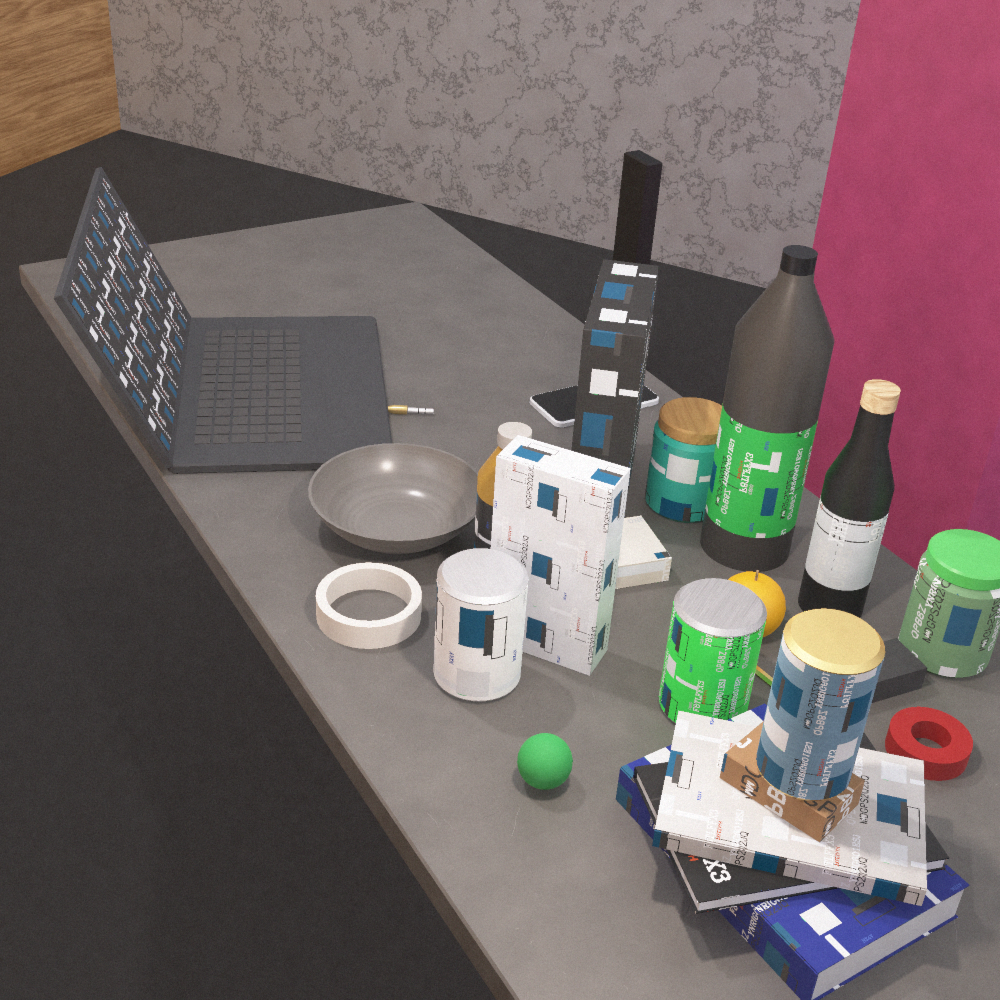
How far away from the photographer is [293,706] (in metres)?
2.291

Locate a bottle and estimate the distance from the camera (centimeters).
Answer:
(853, 509), 116.4 centimeters

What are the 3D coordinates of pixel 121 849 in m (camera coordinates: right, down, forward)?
(-0.566, 0.523, 2.012)

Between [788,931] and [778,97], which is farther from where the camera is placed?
[778,97]

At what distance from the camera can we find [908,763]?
0.997m

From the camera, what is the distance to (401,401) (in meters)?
1.533

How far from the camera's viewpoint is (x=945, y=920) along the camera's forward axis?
954 mm

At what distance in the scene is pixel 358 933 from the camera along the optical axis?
6.261 ft

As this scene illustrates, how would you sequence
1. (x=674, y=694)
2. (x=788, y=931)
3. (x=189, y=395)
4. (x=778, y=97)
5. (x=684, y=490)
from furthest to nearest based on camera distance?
1. (x=778, y=97)
2. (x=189, y=395)
3. (x=684, y=490)
4. (x=674, y=694)
5. (x=788, y=931)

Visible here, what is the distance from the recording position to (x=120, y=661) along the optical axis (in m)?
2.362

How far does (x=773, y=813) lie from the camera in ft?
3.109

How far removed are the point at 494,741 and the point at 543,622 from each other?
11.9 cm

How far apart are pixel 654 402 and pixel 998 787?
63.1cm

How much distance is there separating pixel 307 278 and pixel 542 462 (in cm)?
81.8

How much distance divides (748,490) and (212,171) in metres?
3.501

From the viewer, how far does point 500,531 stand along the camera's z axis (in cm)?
112.0

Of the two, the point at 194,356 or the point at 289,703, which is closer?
the point at 194,356

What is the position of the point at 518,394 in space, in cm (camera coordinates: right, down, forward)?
(2.1, -12.2, 156.2)
